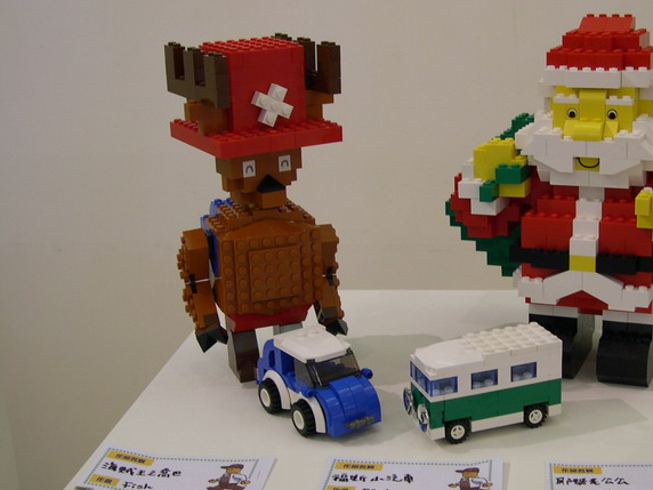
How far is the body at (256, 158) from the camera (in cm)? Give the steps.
Edge pixels: (230, 40), (251, 381)
Actual span ≈ 21.9 cm
Apparent span = √((251 − 230)² + (381 − 40)²) = 342 px
Focal length ≈ 1000 px
Depth = focal length × actual span / apparent span = 1000 × 21.9 / 342 = 64.0 cm
